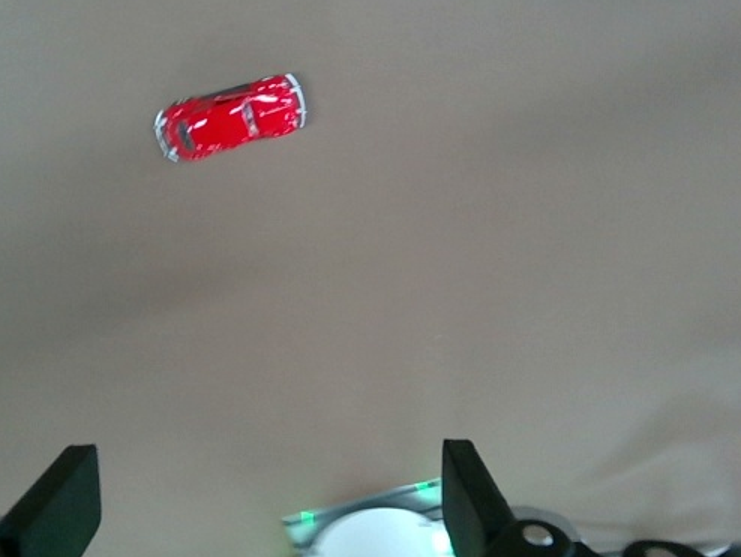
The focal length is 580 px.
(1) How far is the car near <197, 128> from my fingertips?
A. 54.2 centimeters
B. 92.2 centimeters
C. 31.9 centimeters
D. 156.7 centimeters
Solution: C
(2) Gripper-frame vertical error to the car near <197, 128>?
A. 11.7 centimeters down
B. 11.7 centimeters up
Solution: B
